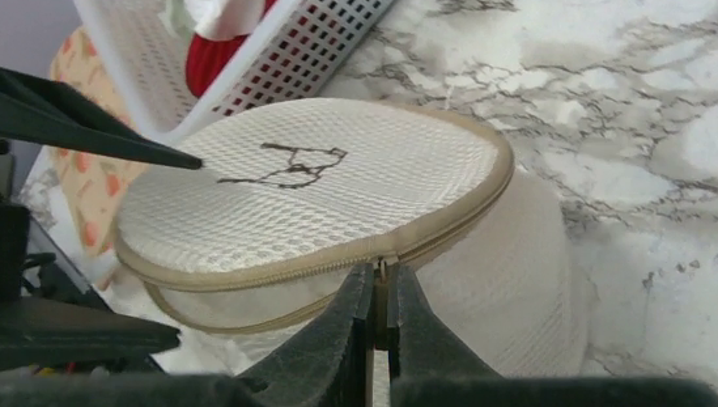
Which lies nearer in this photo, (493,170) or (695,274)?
(493,170)

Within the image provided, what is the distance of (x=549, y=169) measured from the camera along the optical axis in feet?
1.09

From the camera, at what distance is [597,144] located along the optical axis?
32.1 centimetres

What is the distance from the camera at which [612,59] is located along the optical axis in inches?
12.89

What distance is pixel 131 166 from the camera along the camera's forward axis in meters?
0.57

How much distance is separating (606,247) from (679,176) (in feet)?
0.18

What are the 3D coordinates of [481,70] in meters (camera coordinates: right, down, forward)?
(0.085, -0.091, 0.382)

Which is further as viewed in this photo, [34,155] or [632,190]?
[34,155]

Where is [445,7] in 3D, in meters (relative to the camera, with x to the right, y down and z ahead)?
(0.064, -0.145, 0.414)

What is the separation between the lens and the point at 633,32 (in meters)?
0.32

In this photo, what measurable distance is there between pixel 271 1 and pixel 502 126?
17.2cm

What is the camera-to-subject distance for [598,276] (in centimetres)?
30.2

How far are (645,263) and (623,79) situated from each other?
0.11 metres

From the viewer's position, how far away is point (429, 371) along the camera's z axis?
0.08m

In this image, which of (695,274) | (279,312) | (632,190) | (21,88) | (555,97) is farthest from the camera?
(555,97)

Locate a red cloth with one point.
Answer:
(224, 51)

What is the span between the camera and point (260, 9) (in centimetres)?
44.9

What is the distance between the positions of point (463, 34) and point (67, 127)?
290 millimetres

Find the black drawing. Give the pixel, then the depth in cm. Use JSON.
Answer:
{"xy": [290, 164], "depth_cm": 21.3}
